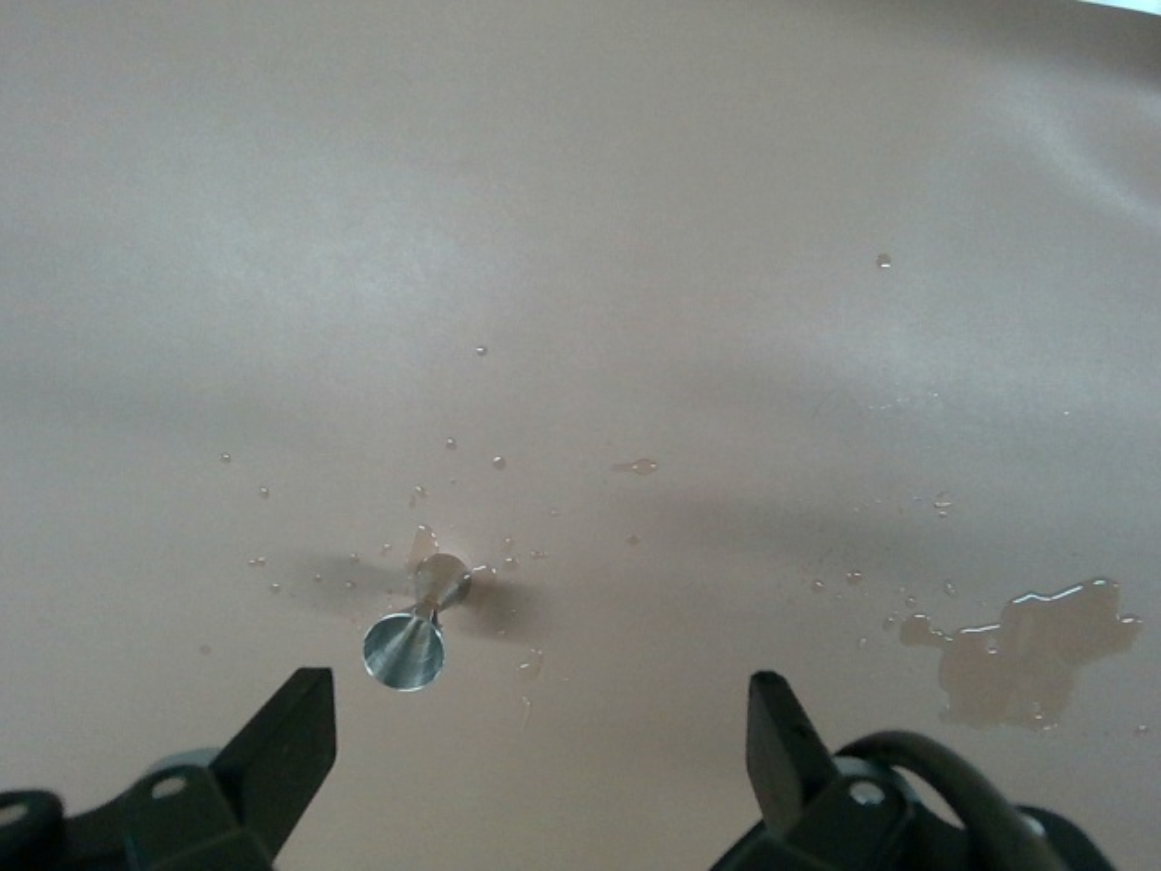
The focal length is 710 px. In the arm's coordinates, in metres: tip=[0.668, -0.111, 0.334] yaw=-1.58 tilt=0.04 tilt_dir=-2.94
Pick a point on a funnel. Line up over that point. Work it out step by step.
Funnel: at (405, 643)
Going straight down, the gripper lands at: (568, 469)
Gap right in the picture ~ -0.095 m
Gap up in the picture ~ -0.085 m
Picture right, in the arm's axes = (cos(yaw), sin(yaw)) = (cos(-1.58), sin(-1.58)) = (-0.009, -1.000)
Picture up, in the arm's axes = (-sin(yaw), cos(yaw)) = (1.000, -0.009)
Move = gap right * picture right + gap up * picture up = -0.095 * (-0.009, -1.000) + (-0.085) * (1.000, -0.009) = (-0.084, 0.096) m
Target = tip + move = (0.668, -0.111) + (-0.084, 0.096) = (0.584, -0.015) m
Distance to move = sqrt((-0.084)**2 + 0.096**2) = 0.128 m
Lined up before moving (within 0.02 m)? 0.128 >= 0.02, so no
